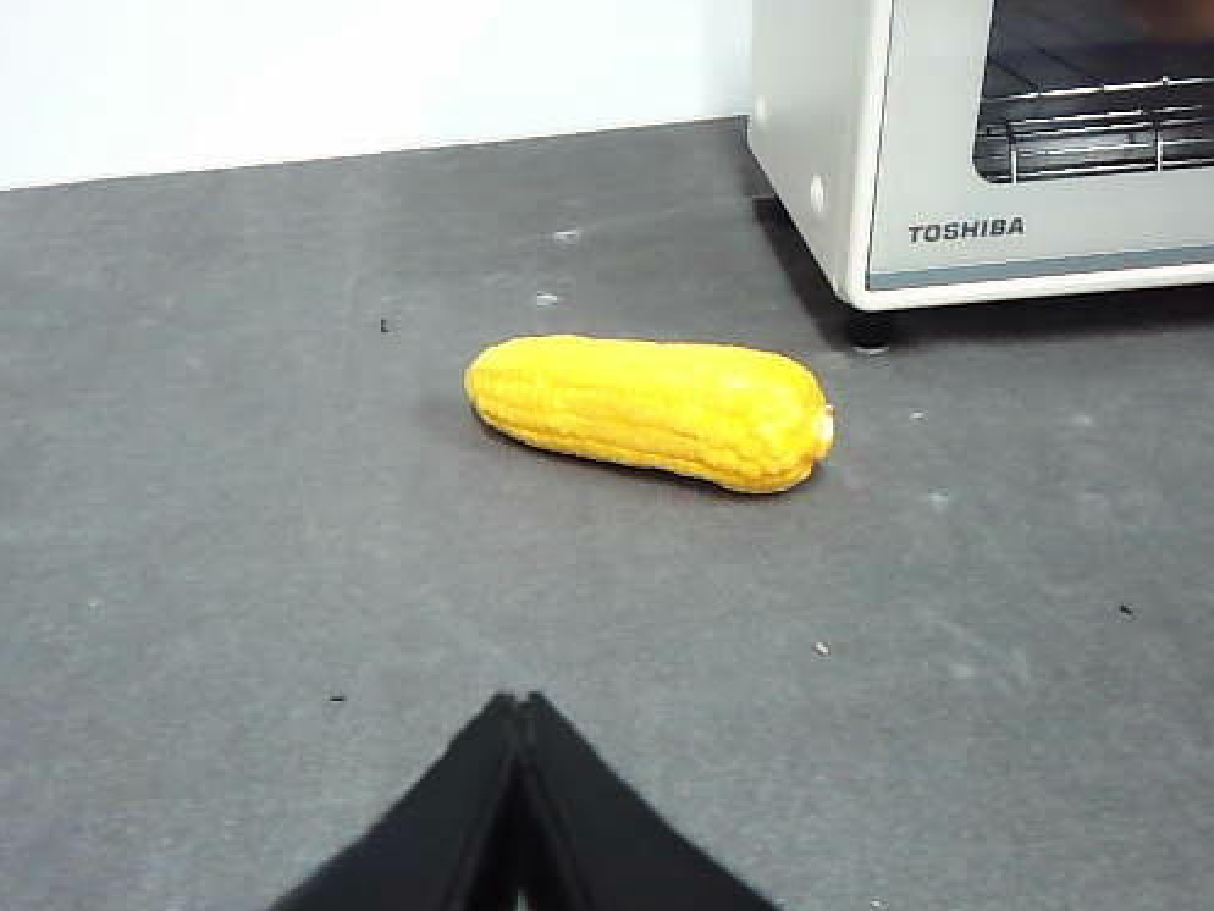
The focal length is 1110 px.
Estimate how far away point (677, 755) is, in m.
0.274
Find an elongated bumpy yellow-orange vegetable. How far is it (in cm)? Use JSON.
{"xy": [738, 418], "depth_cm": 34.3}
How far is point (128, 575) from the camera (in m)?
0.357
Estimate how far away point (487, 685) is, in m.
0.301
